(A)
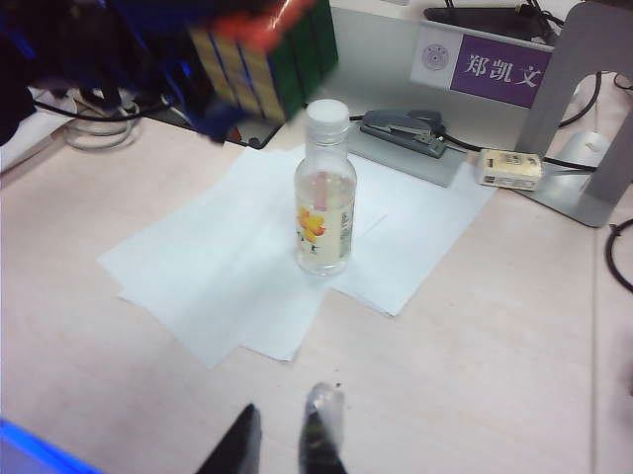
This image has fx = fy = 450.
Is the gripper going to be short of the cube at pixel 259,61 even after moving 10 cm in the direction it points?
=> Yes.
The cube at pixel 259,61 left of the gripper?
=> Yes.
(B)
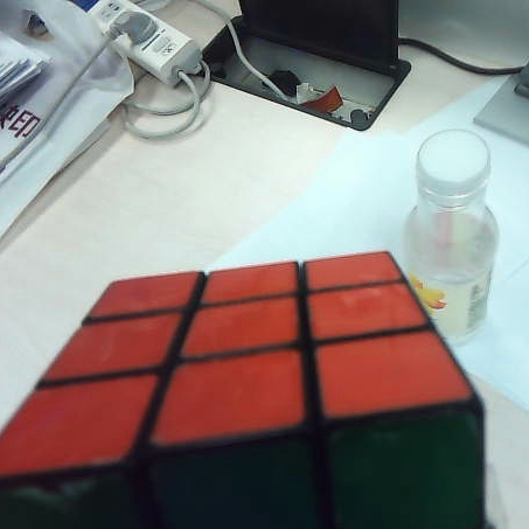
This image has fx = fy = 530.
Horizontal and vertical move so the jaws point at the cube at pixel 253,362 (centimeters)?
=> Left: 0.3 cm, up: 3.1 cm.
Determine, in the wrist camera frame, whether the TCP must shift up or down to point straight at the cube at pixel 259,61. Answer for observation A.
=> Up.
